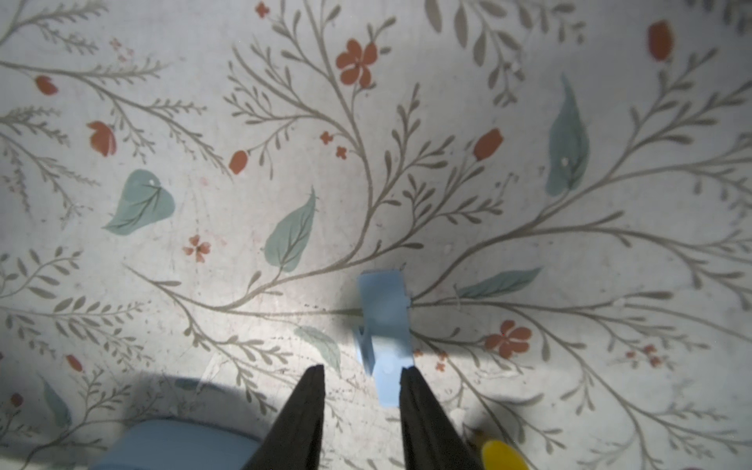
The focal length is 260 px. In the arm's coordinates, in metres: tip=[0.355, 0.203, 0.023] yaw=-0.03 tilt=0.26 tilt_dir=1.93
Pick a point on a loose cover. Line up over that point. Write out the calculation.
Loose cover: pixel (384, 310)
Spot straight below the gripper: (370, 350)
Error right in the image ≈ 0.005 m
Error up in the image ≈ 0.018 m
Image right, in the arm's axes = (cos(yaw), sin(yaw)) = (cos(-0.03), sin(-0.03)) = (1.000, -0.030)
Image up, in the arm's axes = (-sin(yaw), cos(yaw)) = (0.030, 1.000)
Move = error right * image right + error up * image up = 0.005 * (1.000, -0.030) + 0.018 * (0.030, 1.000) = (0.006, 0.018) m
Goal = tip + move = (0.355, 0.203) + (0.006, 0.018) = (0.361, 0.221) m
Length of the move = sqrt(0.006^2 + 0.018^2) = 0.019 m
Already lined up (within 0.02 m)? 0.019 < 0.02, so yes
